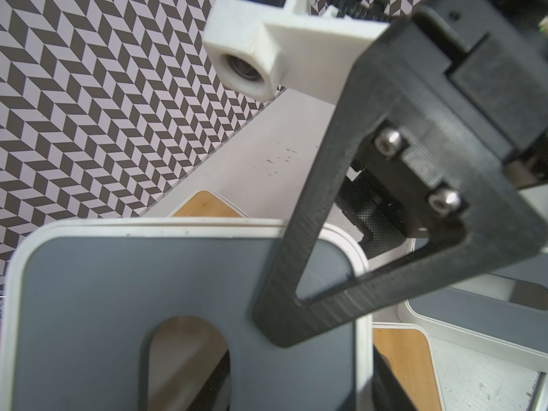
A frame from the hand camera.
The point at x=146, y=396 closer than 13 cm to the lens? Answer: yes
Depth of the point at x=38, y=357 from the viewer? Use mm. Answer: approx. 82 mm
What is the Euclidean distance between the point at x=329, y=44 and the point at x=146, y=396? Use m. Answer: approx. 0.136 m
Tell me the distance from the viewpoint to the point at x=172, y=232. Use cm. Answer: approx. 8.3 cm
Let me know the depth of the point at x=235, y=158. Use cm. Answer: approx. 57.2 cm
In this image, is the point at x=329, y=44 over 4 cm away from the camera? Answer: yes
